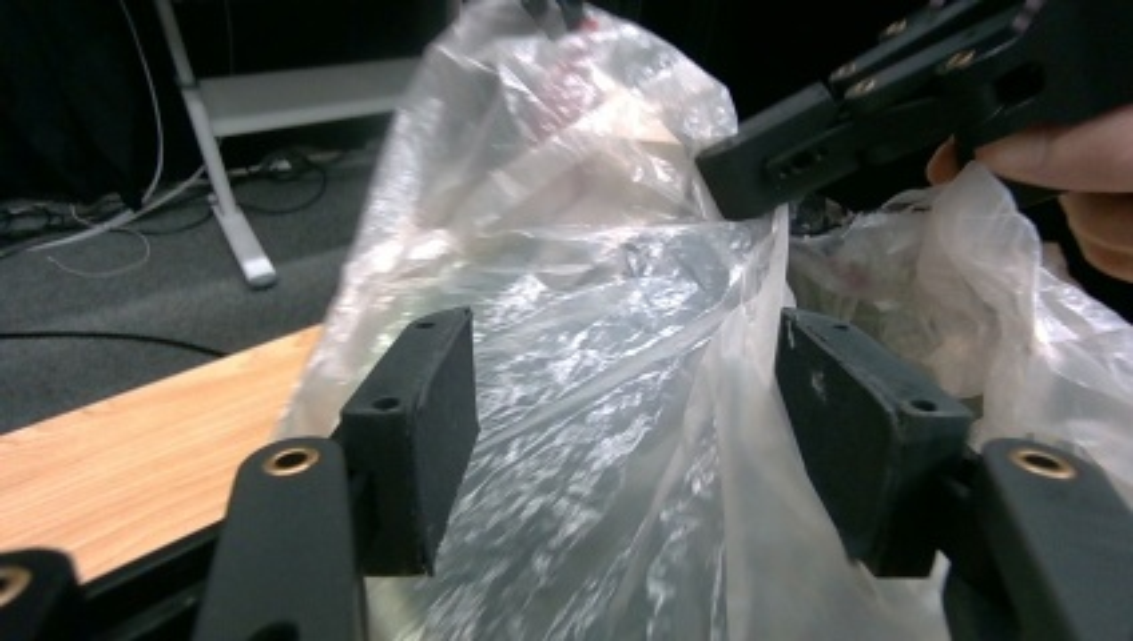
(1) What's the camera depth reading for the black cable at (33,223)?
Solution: about 1593mm
